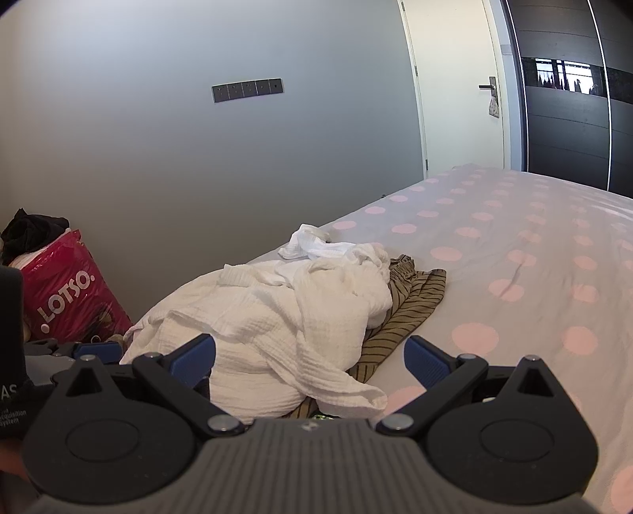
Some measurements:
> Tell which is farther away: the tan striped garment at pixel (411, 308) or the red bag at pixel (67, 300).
The red bag.
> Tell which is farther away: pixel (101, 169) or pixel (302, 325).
Pixel (101, 169).
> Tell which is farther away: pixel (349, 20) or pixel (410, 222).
Pixel (349, 20).
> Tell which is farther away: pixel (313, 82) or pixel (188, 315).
Pixel (313, 82).
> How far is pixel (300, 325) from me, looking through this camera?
36.1 cm.
